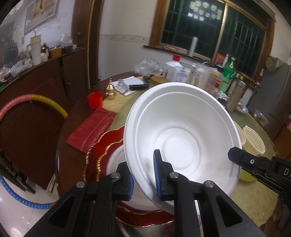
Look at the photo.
Depth-wise, the red folded bag at pixel column 91, row 129 or the red cup at pixel column 95, row 99: which comes first? Format: JSON Answer: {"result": "red folded bag"}
How far into the scene is pixel column 63, row 75, counting from the camera? [m] Format: JSON Answer: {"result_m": 0.882}
At what distance from the camera does pixel column 140, row 170 appear? [m] Format: JSON Answer: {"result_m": 0.080}
between pixel column 145, row 143 and pixel column 159, row 58 which is further from camera
Format: JSON Answer: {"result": "pixel column 159, row 58"}
So is the white foam bowl at pixel column 180, row 138 further from the camera than 0.3 meters, would you say? Format: JSON Answer: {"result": false}
Please determine how far apart the white foam bowl at pixel column 180, row 138 and the red cup at pixel column 95, row 99 are. [m] Format: JSON Answer: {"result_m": 0.323}
Compared with pixel column 129, row 44, is pixel column 73, row 70 farther from the camera? Format: JSON Answer: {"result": false}
